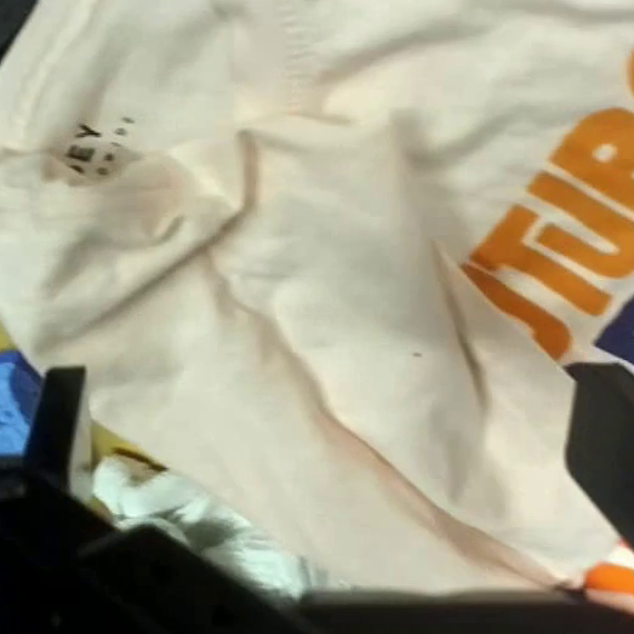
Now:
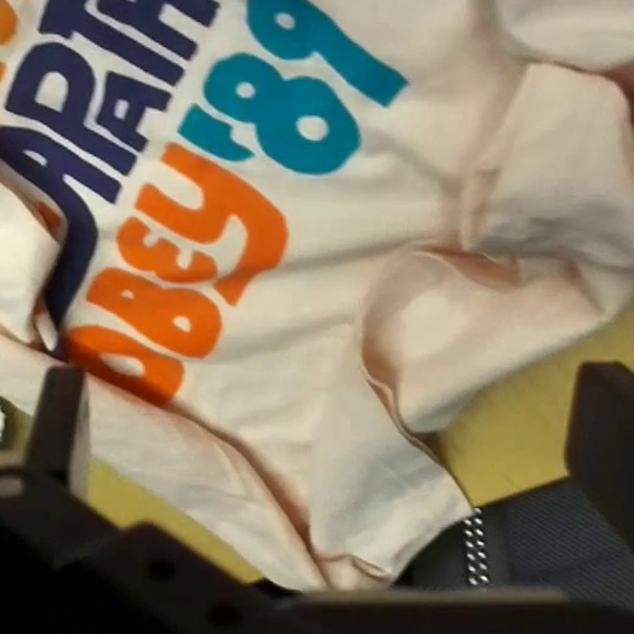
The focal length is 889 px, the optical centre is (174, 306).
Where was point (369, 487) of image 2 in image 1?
out of view
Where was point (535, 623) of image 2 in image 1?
on the gripper
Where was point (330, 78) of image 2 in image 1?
out of view
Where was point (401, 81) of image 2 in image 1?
out of view
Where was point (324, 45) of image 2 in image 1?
out of view
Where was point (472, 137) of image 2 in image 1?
out of view
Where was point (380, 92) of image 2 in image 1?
out of view
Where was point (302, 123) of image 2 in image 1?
out of view
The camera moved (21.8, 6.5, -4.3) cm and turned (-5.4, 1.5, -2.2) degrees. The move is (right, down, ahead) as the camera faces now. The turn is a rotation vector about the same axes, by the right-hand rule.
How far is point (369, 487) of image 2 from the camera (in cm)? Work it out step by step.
Match in image 1: out of view, so can't triangulate
Depth by eye ≈ 35.8 cm
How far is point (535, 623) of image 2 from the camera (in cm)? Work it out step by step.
Match in image 1: it moves with the camera, so can't triangulate
Depth by eye ≈ 9.3 cm
